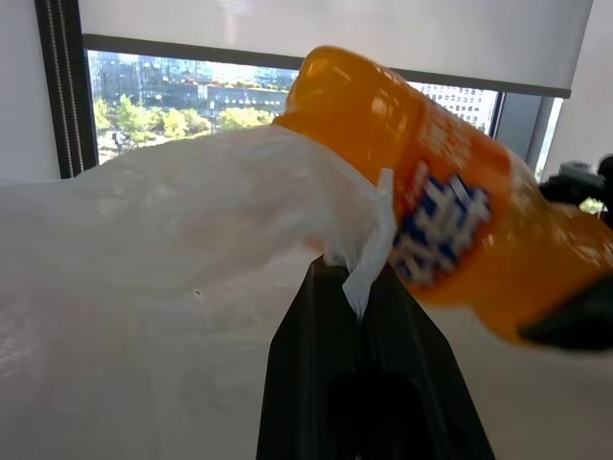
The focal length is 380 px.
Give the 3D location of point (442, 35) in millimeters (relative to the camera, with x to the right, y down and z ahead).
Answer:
(301, -438, 832)

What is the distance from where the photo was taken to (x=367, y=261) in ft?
0.24

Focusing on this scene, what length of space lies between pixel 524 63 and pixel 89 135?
38.39 inches

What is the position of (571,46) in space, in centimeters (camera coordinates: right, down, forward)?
(66.1, -46.5, 92.9)

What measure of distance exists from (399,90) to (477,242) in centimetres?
5.6

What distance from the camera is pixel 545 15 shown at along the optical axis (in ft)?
2.88

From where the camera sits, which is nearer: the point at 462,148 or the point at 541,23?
the point at 462,148

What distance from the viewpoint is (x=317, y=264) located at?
0.250ft

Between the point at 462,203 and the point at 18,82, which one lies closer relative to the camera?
the point at 462,203

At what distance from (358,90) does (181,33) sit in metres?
0.72

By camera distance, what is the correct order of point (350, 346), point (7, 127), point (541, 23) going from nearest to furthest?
point (350, 346) < point (7, 127) < point (541, 23)

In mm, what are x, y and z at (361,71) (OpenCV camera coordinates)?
(16, -48, 113)

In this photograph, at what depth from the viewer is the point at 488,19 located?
2.782 feet

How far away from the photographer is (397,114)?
111 millimetres

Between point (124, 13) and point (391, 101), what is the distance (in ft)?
2.45

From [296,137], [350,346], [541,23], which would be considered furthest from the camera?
[541,23]

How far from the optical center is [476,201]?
11.9 cm

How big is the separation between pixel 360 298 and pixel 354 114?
0.209 feet

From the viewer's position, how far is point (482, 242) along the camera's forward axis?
0.13m

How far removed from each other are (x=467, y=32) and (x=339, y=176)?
0.94 m

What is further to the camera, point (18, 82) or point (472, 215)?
point (18, 82)

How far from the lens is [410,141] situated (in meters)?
0.11

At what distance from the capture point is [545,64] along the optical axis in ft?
3.04
